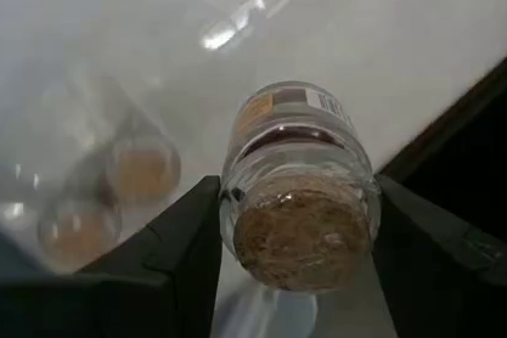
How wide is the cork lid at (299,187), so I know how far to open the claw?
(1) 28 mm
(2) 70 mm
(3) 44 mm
1
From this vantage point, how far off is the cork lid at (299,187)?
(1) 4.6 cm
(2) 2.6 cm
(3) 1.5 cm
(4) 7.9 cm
4
